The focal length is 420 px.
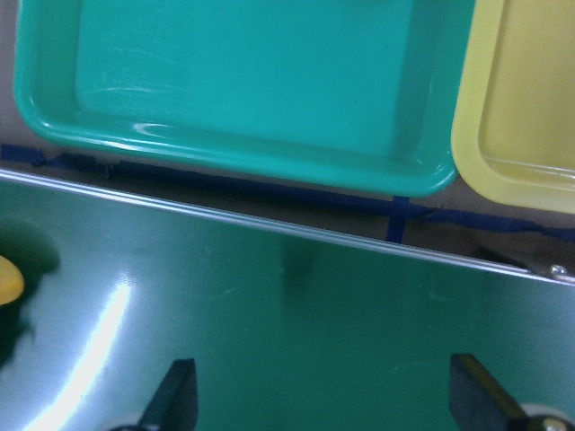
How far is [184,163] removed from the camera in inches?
10.07

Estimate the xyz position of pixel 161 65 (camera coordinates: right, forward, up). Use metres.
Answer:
(-0.076, 0.248, 0.089)

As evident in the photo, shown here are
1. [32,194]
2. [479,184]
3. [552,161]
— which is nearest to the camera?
[32,194]

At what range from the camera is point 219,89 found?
249mm

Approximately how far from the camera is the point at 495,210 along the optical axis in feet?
0.84

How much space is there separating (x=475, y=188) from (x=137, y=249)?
0.18 m

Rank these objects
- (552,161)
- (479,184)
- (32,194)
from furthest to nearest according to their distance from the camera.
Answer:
1. (552,161)
2. (479,184)
3. (32,194)

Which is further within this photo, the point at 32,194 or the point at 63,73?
the point at 63,73

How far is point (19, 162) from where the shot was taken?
260 mm

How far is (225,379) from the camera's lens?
0.657 ft

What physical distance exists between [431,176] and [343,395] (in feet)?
0.41

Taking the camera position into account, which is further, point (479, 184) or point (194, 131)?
point (194, 131)

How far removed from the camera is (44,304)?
0.649 ft

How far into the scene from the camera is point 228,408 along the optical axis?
0.20m

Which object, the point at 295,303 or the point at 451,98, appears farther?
the point at 451,98

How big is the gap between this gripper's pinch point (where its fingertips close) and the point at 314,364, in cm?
4.0

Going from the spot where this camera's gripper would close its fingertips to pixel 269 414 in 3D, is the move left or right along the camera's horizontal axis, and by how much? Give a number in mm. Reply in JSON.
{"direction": "left", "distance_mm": 22}

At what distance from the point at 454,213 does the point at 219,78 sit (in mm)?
164

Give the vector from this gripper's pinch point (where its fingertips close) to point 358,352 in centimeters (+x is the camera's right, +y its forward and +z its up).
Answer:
(2.1, 3.7, -0.7)

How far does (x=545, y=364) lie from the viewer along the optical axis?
0.640 ft

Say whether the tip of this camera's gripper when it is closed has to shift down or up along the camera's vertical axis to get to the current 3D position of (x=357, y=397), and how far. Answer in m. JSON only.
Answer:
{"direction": "down", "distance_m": 0.029}

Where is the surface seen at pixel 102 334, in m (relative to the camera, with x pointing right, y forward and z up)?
(-0.089, 0.199, -0.057)

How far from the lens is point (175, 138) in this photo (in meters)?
0.24

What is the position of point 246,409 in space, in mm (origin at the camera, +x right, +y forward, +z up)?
(-21, 202, -94)

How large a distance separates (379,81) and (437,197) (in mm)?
78

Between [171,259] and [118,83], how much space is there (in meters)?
0.12

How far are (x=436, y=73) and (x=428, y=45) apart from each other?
0.055 ft
